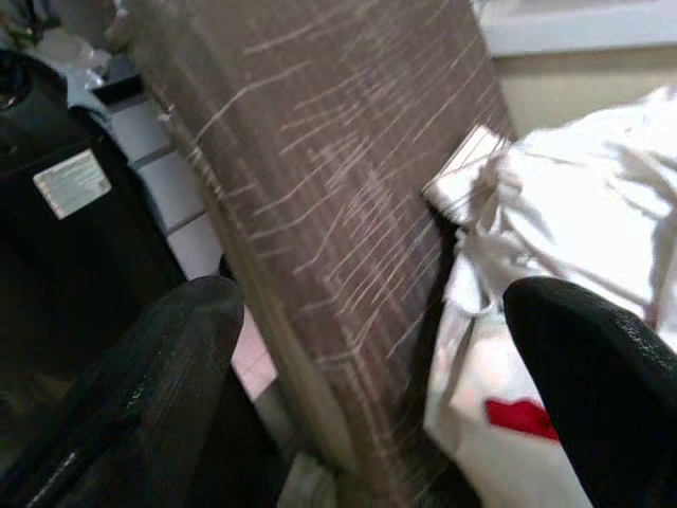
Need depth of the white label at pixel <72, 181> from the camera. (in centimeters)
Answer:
43.6 cm
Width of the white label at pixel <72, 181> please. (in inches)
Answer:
2.5 in
